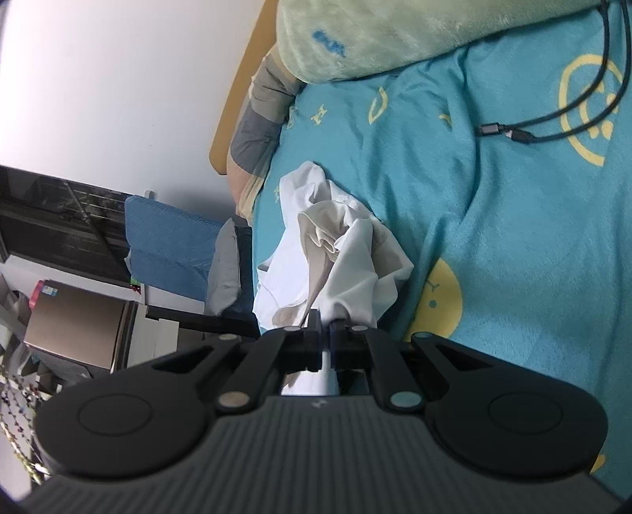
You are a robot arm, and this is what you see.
point <518, 257> ↔ the bedspread seen at <513, 245> distance (metres)	0.009
range the striped pillow seen at <260, 110> to the blue cushion seen at <170, 245> (metres)	0.877
Euclidean the green plush blanket seen at <375, 35>–point <399, 185> (metres)	0.169
the striped pillow seen at <260, 110> camera range (metres)	0.718
